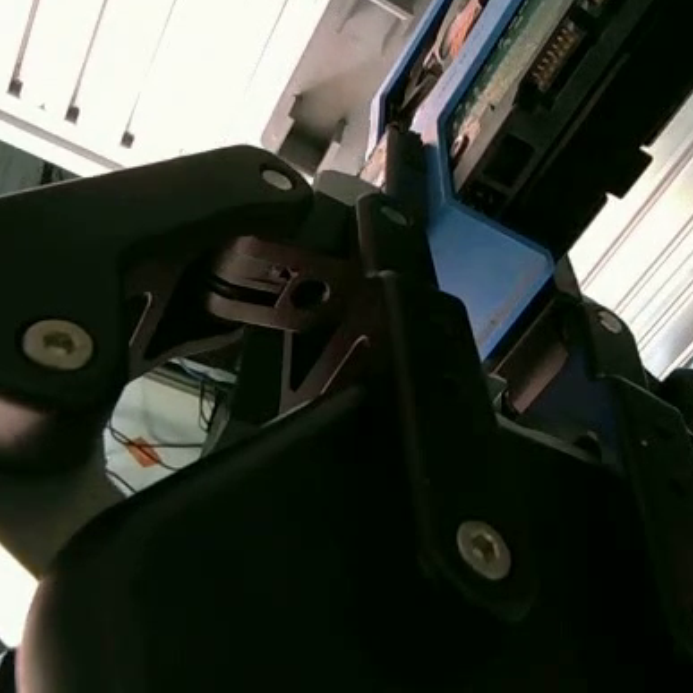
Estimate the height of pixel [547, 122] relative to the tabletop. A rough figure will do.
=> Relative to the tabletop, the height of pixel [547, 122] is 0.36 m.
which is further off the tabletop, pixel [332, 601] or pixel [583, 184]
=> The one that's higher is pixel [332, 601].
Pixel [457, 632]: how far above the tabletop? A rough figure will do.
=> Relative to the tabletop, the height of pixel [457, 632] is 0.44 m.
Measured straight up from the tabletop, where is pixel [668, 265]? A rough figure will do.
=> Pixel [668, 265] is 0.00 m above the tabletop.
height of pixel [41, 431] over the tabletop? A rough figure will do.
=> Measured up from the tabletop, pixel [41, 431] is at 0.43 m.
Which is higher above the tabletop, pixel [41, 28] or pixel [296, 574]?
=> Of pixel [41, 28] and pixel [296, 574], pixel [296, 574] is higher.
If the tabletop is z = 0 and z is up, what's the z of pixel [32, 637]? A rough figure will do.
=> Measured up from the tabletop, pixel [32, 637] is at 0.45 m.
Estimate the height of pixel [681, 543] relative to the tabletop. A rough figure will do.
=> Pixel [681, 543] is 0.42 m above the tabletop.
